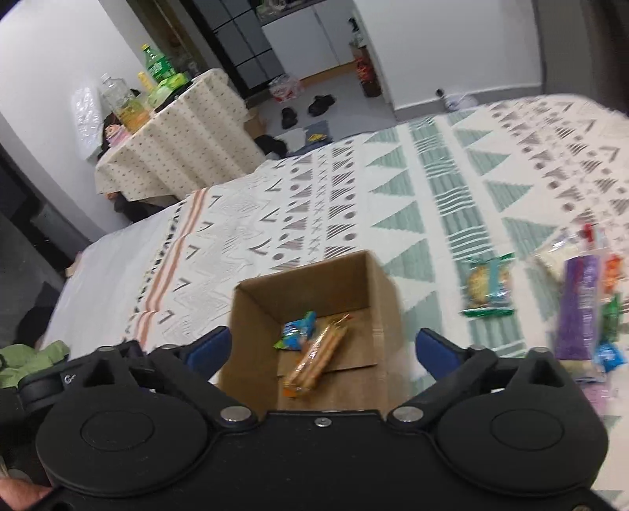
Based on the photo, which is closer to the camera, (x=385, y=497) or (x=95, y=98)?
(x=385, y=497)

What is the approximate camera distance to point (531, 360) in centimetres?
7.0

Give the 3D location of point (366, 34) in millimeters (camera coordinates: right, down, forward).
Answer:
(212, -1067, 1081)

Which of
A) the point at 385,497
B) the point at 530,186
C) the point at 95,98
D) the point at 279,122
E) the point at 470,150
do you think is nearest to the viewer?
the point at 385,497

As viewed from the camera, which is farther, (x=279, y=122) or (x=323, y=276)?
(x=279, y=122)

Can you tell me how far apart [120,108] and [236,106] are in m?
0.40

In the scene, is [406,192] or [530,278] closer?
[530,278]

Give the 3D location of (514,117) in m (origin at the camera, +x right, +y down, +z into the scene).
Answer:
(0.370, -0.272, 0.426)

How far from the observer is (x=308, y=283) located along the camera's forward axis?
11.66 inches

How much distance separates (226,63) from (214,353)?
3442mm

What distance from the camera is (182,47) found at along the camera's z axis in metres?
2.24

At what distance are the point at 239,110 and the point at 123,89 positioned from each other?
1.352ft

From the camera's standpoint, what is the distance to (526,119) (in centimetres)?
41.0

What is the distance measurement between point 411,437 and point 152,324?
57.5 centimetres

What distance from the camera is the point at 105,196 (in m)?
1.33

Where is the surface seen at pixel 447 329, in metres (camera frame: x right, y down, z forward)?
(0.132, 0.074, 0.283)

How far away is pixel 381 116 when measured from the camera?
1507mm

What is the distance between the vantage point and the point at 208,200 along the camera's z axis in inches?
27.54

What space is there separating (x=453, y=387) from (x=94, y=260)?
121.7cm

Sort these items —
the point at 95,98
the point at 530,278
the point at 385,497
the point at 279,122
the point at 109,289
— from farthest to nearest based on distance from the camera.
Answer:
the point at 279,122 → the point at 95,98 → the point at 109,289 → the point at 530,278 → the point at 385,497

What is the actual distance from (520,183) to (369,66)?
159.0 centimetres

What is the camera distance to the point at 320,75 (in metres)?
2.26

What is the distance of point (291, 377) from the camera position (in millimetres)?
281
